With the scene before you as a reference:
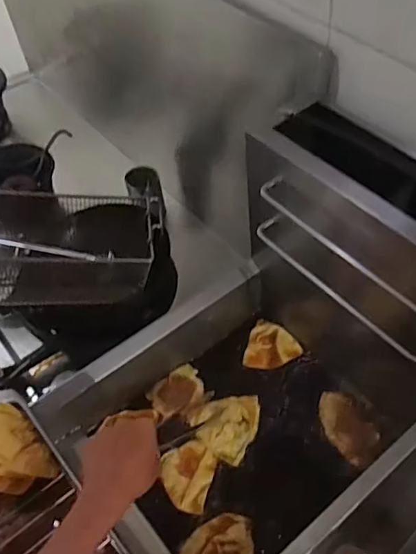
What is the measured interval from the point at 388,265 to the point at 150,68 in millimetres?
1185

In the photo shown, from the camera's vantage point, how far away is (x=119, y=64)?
5.378 ft

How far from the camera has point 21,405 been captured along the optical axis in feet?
2.22

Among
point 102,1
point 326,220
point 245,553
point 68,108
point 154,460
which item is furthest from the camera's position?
point 68,108

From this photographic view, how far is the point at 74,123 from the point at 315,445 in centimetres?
138.4

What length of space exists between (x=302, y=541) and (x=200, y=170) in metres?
0.92

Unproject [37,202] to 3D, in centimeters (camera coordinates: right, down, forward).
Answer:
(-41.0, -17.8, 128.2)

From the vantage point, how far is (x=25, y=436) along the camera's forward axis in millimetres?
628

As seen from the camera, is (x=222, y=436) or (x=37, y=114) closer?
(x=222, y=436)

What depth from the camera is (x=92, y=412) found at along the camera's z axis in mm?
777

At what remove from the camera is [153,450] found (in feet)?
1.75

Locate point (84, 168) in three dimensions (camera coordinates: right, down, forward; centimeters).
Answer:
(-41.2, -36.1, 178.1)

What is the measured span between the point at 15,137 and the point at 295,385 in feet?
3.94

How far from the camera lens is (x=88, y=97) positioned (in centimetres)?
170.1

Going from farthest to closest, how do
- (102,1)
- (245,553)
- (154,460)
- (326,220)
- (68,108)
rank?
(68,108), (102,1), (326,220), (245,553), (154,460)

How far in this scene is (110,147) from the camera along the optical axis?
1.76 m

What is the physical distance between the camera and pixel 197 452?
0.76 meters

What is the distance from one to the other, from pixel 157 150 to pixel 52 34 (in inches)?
18.32

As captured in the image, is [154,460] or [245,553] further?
[245,553]

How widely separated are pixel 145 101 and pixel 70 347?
963mm

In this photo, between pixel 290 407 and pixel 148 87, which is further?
pixel 148 87

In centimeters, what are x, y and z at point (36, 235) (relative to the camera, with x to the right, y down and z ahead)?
(-41.8, -9.8, 128.7)

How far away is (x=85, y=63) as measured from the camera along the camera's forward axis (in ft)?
5.38
